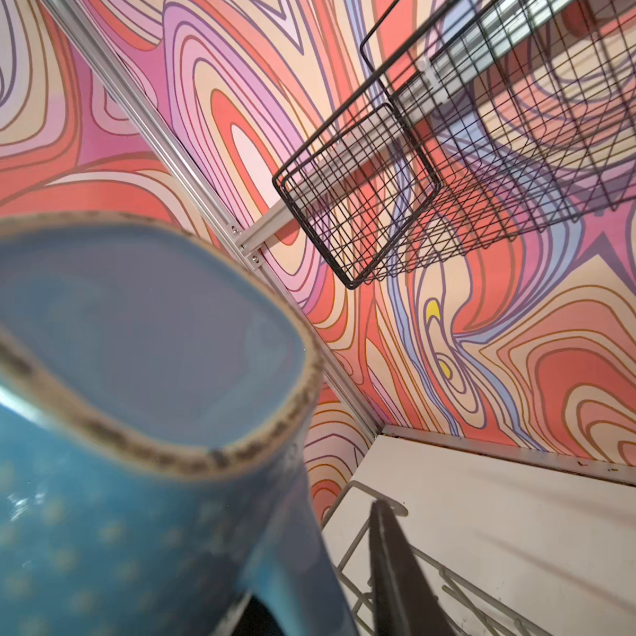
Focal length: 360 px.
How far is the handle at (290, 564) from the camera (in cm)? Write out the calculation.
Physical size ≈ 1.6 cm
Opposite edges: (241, 581), (327, 553)
Size in pixels = √((327 - 241)² + (581 - 553)²) = 90 px
Depth = focal length · physical size / size in pixels = 360 · 1.6 / 90 = 6.4 cm
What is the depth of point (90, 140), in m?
0.573
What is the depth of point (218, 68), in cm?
47.7
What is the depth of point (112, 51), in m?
0.591
